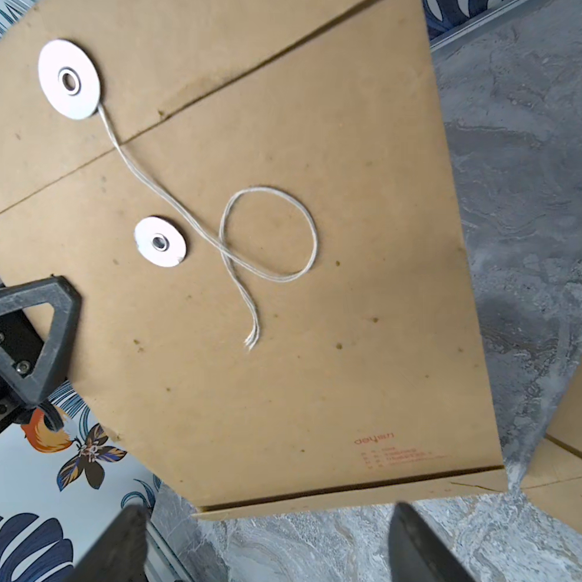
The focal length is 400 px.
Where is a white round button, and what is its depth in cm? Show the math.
Pixel: (162, 246)
Endpoints: (137, 225), (182, 259)
Size in the image = √((182 - 137)² + (259 - 225)²) = 56 px
Actual size ≈ 2.5 cm
Distance = focal length · actual size / size in the image = 400 · 2.5 / 56 = 17.9 cm
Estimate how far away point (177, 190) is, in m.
0.173
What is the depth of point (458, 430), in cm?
20.5
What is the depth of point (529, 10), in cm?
42.5
